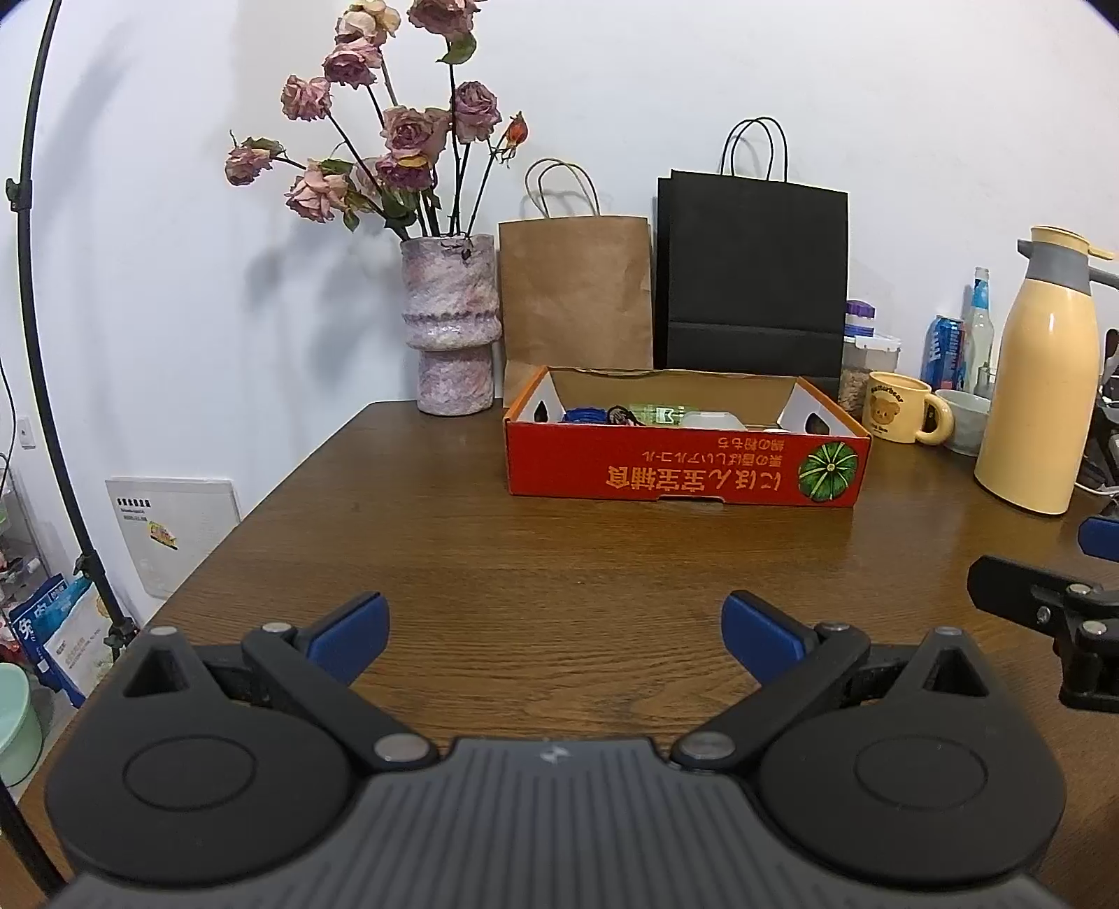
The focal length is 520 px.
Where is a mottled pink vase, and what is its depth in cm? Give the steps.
Location: (452, 323)
Edges: (405, 328), (500, 324)
Apparent size = √((500 − 405)² + (328 − 324)²) = 95 px
Real size ≈ 12.6 cm
Distance from the camera = focal length × real size ÷ apparent size = 520 × 12.6 ÷ 95 = 69.0 cm
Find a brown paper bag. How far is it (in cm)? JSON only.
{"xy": [577, 301], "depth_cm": 67.3}
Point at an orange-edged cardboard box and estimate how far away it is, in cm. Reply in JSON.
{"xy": [798, 452], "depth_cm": 41.6}
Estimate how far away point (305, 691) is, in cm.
6.9
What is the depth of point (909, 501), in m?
0.44
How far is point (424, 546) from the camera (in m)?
0.39
